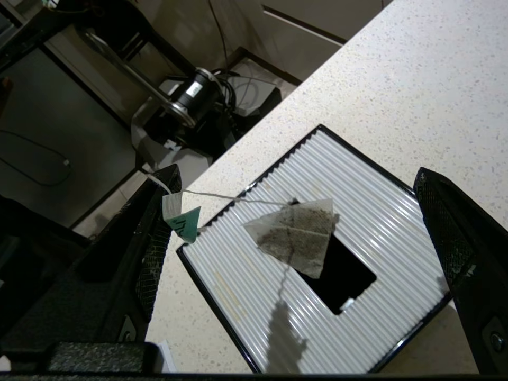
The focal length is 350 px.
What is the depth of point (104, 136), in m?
1.59
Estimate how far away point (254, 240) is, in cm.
20.8
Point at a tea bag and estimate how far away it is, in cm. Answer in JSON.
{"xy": [289, 233], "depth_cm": 20.1}
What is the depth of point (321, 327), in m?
0.18
